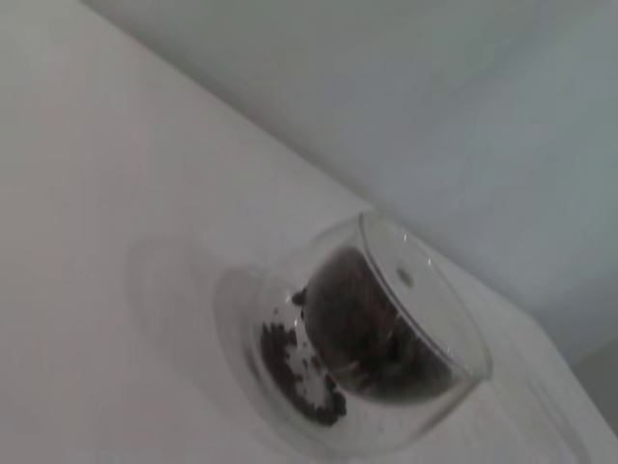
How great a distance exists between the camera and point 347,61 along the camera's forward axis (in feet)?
1.610

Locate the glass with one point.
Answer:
(425, 320)

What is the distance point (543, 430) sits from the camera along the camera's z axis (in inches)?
22.49

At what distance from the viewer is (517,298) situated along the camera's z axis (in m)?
0.869

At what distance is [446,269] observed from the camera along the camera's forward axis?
2.342 feet

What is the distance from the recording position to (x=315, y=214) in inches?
18.44

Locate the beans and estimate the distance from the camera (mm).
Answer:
[357, 330], 239 mm

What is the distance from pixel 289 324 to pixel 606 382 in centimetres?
89.0

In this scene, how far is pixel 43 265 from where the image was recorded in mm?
209

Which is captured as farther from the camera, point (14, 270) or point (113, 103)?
point (113, 103)

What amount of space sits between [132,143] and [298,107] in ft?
0.753

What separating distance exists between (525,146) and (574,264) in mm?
286

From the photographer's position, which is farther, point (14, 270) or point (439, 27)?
point (439, 27)

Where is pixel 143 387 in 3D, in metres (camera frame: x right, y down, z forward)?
(-0.056, 0.053, 0.207)

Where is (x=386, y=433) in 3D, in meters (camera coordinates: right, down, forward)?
(0.044, 0.104, 0.309)

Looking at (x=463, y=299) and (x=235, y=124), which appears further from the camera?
(x=463, y=299)

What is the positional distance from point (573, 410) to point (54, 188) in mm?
700

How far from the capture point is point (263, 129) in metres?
0.523

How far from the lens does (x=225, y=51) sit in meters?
0.455
